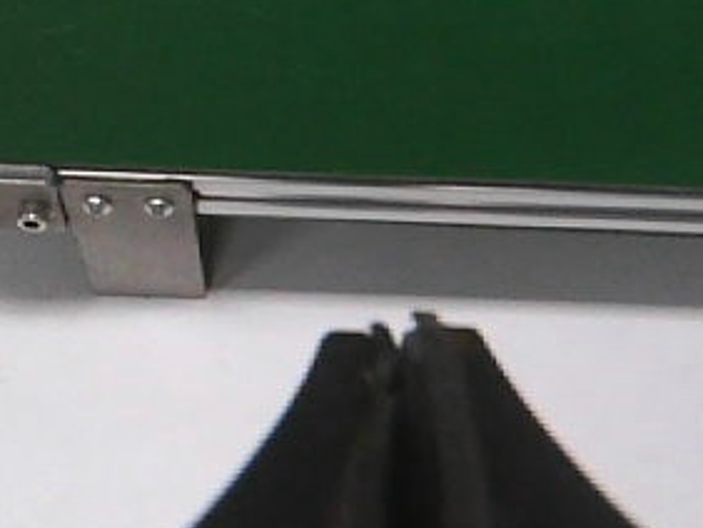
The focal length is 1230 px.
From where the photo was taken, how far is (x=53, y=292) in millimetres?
375

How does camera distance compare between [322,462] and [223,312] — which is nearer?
[322,462]

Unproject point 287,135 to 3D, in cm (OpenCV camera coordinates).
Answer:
(-1.7, -3.3, 31.8)

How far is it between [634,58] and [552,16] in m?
0.026

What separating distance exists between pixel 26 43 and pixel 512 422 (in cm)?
26.4

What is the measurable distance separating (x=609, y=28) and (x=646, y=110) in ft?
0.093

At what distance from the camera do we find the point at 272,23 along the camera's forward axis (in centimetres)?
33.4

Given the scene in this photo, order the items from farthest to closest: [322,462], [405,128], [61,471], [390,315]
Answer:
[390,315], [61,471], [405,128], [322,462]

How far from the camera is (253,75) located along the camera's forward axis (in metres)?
0.326

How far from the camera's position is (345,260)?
38.3 centimetres

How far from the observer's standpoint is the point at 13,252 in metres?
0.379

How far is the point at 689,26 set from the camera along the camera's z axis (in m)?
0.338

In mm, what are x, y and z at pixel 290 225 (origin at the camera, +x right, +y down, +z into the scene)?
(-19, -12, 387)

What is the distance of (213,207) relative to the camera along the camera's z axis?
0.328 metres

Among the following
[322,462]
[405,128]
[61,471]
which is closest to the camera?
[322,462]

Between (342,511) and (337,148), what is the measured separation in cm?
24.1

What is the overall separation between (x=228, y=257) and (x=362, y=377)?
0.933ft

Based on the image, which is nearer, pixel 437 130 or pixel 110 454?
pixel 437 130

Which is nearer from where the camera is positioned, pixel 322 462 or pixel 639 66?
pixel 322 462

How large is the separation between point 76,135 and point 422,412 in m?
0.236

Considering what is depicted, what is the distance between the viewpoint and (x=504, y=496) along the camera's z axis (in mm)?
82

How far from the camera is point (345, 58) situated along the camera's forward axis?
32.9 centimetres

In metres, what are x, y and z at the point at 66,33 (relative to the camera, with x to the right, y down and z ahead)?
(-0.077, -0.062, 0.330)
